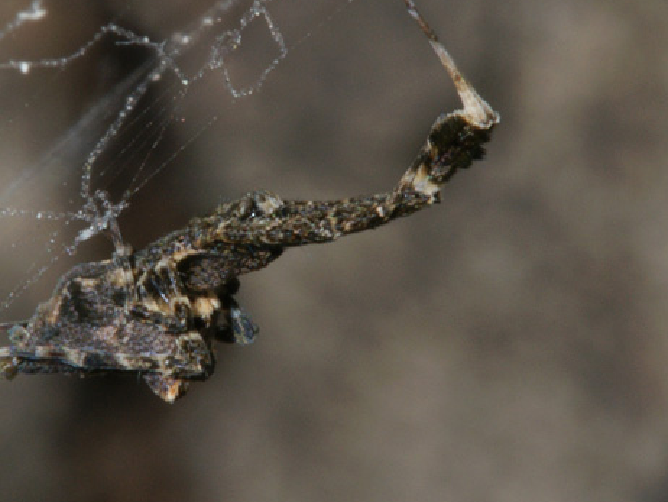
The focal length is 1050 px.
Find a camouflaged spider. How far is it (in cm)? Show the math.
Location: (214, 262)
Opposite edges: (9, 378), (496, 113)
Size in the image = √((496 − 9)² + (378 − 113)²) = 554 px
True size ≈ 1.1 cm
Depth = focal length × true size / size in the image = 1050 × 1.1 / 554 = 2.1 cm
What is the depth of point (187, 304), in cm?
2.1
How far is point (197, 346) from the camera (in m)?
0.02
